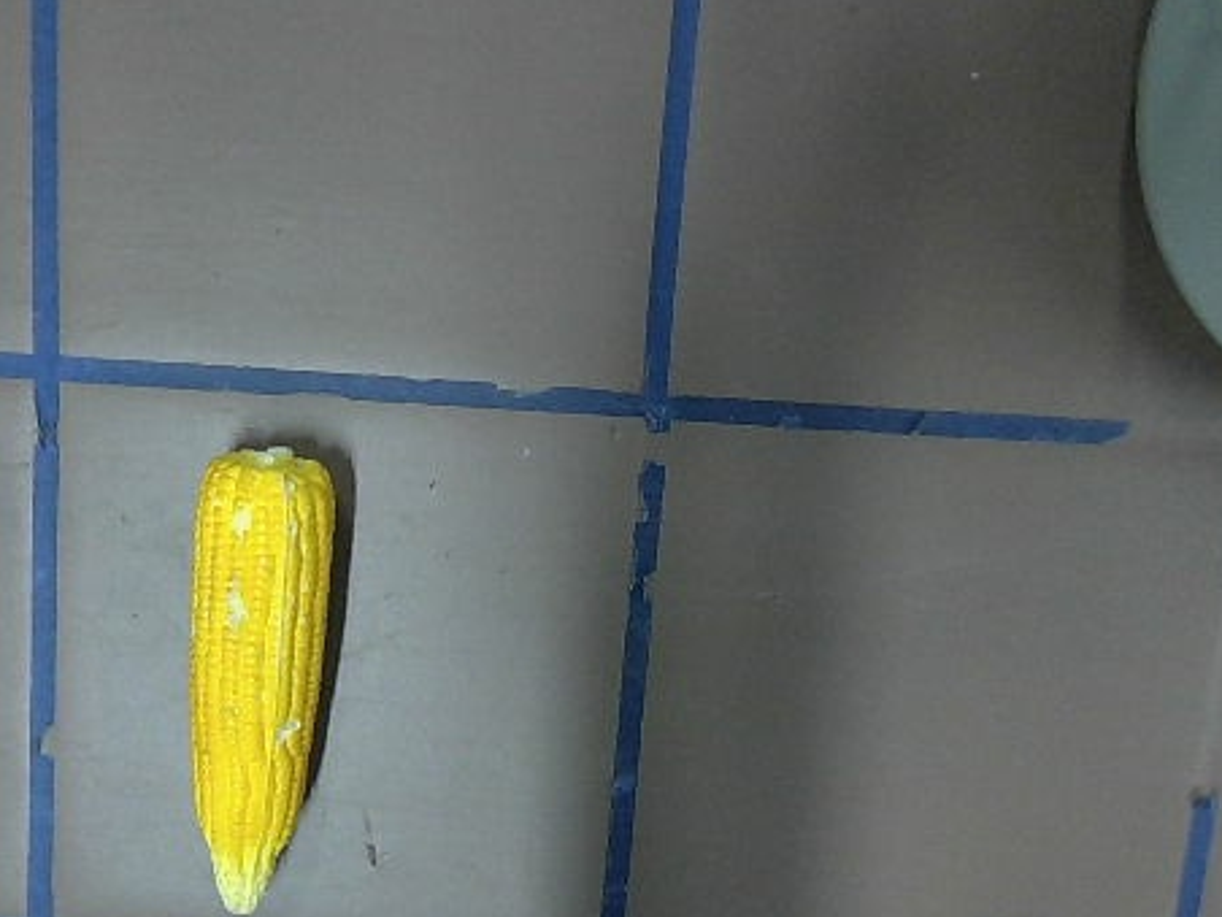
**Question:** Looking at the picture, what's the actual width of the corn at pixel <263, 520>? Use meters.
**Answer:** 0.046 m

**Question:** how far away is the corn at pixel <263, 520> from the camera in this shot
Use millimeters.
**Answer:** 439 mm

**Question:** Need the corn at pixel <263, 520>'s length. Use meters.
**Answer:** 0.179 m

